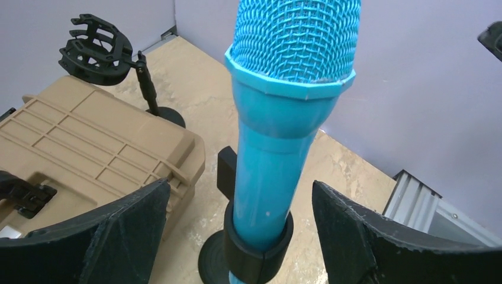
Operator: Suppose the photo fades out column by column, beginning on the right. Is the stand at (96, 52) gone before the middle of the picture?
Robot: No.
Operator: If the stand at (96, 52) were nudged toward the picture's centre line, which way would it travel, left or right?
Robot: Right.
